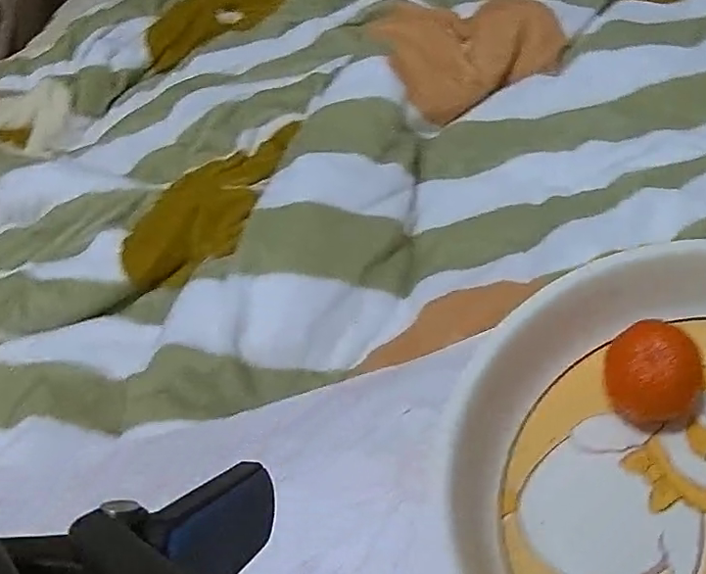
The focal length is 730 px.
the depth at the spot at column 447, row 78? Use a full sentence.
The estimated depth of the spot at column 447, row 78 from the camera is 73.0 cm.
Depth-wise, which is further back, the penguin plate @ column 490, row 405 or the spot at column 169, row 127? Use a full sentence.
Of the penguin plate @ column 490, row 405 and the spot at column 169, row 127, the one with the larger depth is the spot at column 169, row 127.
I want to know how far the spot at column 422, row 521 is from the camera. Use a full sentence.
The scene depth at the spot at column 422, row 521 is 24.8 cm.
